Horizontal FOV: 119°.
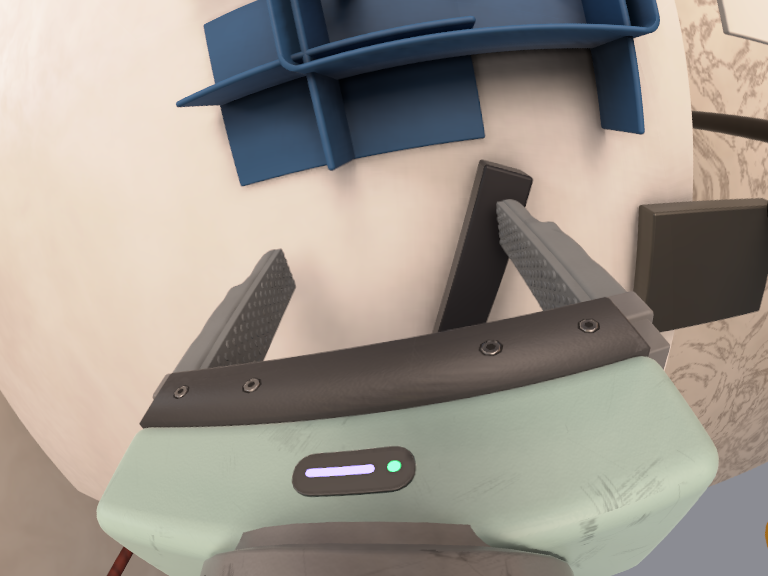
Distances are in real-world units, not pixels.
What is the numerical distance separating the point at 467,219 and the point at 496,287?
4.3cm

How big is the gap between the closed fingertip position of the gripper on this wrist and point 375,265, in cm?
6.1

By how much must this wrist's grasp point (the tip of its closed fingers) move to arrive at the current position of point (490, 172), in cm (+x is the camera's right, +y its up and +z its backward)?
(5.2, 3.9, 0.4)

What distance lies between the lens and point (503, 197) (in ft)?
0.61

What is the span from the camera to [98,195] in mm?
249

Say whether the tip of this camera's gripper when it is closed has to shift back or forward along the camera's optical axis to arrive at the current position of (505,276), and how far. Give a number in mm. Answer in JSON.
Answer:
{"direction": "forward", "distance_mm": 50}

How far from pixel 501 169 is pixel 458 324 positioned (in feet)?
0.32

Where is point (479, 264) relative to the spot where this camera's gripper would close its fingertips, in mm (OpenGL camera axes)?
(51, -8, -19)

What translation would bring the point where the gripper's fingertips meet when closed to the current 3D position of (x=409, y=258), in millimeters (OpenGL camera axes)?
(13, -2, -54)

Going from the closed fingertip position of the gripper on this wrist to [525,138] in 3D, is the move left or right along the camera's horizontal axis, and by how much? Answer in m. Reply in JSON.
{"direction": "right", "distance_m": 0.080}

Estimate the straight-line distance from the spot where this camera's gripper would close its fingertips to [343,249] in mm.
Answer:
65

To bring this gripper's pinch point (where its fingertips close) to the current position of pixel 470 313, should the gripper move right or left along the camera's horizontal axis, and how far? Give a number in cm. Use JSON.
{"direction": "right", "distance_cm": 4.9}

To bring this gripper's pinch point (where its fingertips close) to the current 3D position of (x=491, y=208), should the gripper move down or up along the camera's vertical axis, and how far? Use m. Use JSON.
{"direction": "up", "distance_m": 0.021}

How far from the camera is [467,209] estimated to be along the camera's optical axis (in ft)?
0.70

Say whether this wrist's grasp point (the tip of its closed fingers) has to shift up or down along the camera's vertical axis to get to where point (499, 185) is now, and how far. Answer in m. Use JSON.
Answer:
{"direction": "up", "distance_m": 0.032}

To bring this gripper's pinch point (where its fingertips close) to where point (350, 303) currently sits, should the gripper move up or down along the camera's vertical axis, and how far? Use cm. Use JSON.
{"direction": "down", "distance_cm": 3.2}

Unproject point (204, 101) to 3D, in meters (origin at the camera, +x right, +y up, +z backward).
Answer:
(-0.102, 0.106, -0.174)

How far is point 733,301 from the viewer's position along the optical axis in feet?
0.62

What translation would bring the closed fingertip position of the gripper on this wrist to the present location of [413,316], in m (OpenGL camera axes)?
(0.017, -0.041, -0.073)

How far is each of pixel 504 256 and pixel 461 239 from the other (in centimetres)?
2.8
